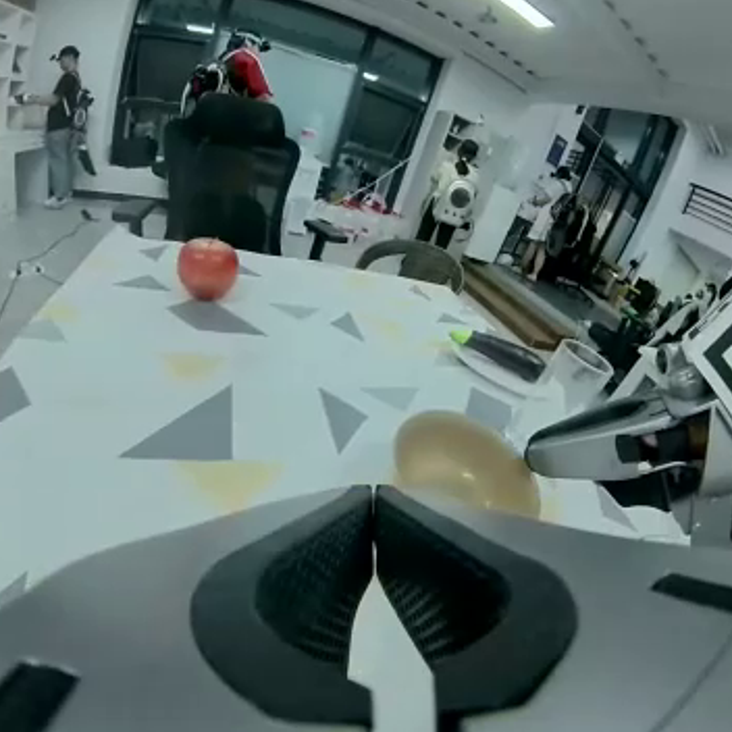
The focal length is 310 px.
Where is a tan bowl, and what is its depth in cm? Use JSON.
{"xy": [462, 462], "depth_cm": 25.5}
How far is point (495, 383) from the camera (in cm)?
41.9
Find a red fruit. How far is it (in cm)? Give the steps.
Location: (208, 271)
Edges: (177, 269), (238, 269)
Size in pixels = 238 − 177 = 61 px
Real size ≈ 7.5 cm
Distance = focal length × real size / size in pixels = 310 × 7.5 / 61 = 38.1 cm
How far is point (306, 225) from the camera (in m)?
1.03
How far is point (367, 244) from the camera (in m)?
3.65
